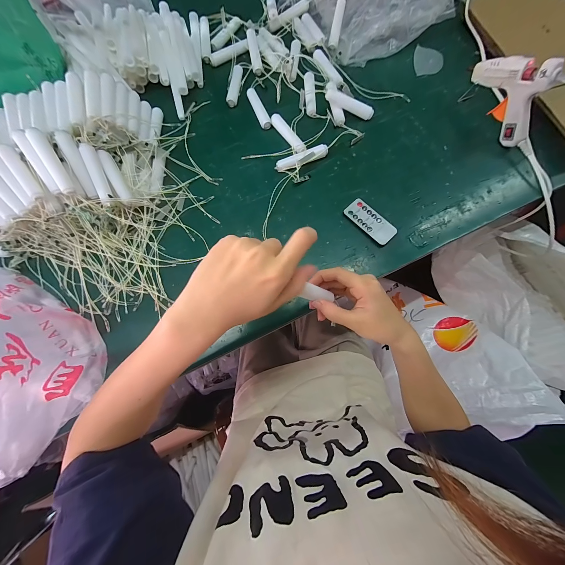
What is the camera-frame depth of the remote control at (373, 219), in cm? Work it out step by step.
Opposite edges: (349, 204), (390, 240)
Physical span across the view ≈ 8.6 cm
Span in pixels = √((390 - 349)² + (240 - 204)²) = 55 px
Focal length ≈ 240 px
Depth = focal length · physical span / span in pixels = 240 · 8.6 / 55 = 37.5 cm
